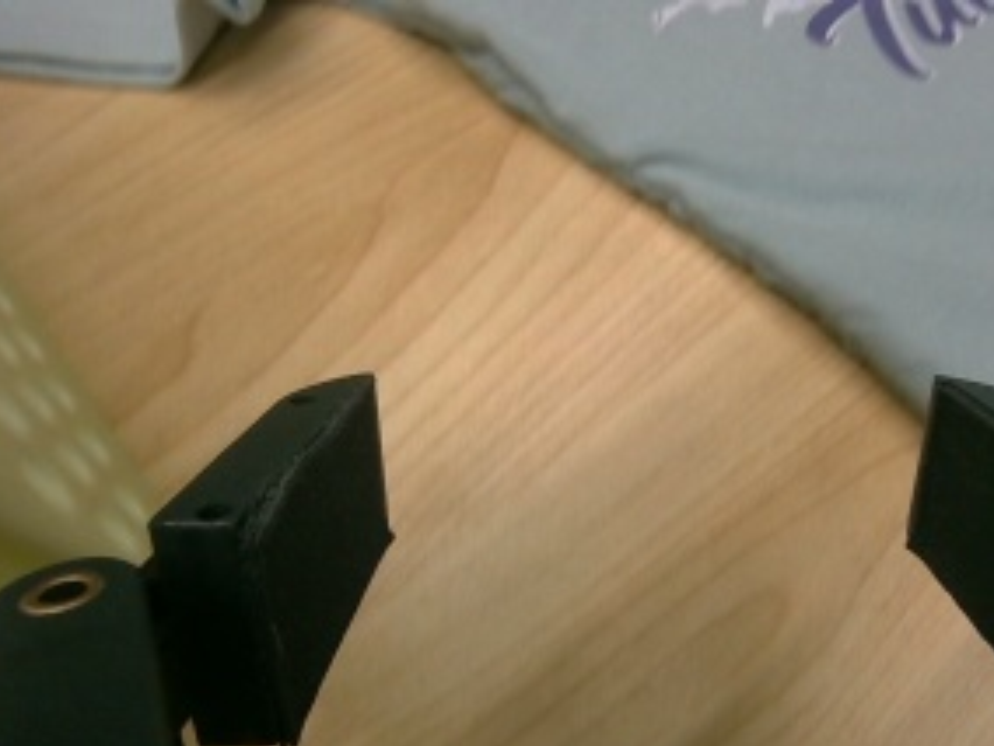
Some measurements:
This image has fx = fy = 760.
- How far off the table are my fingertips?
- 3.5 cm
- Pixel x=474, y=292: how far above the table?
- 0.0 cm
